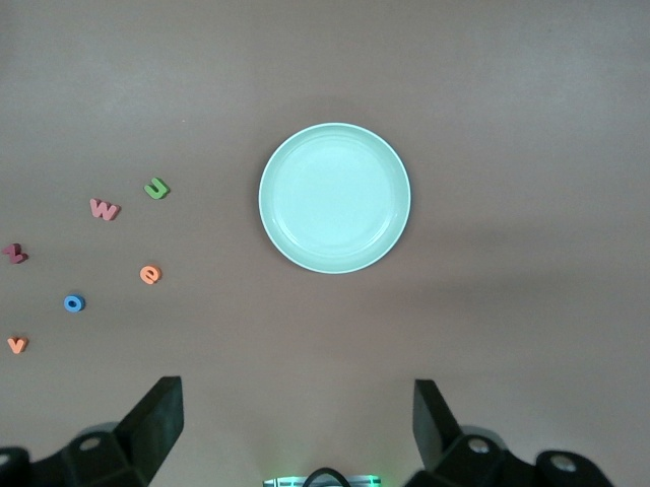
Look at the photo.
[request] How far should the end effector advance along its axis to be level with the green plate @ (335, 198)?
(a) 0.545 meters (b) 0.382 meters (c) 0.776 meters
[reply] b
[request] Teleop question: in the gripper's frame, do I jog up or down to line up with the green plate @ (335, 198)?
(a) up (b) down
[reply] a
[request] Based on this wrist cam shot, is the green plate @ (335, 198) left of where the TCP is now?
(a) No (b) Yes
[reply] a
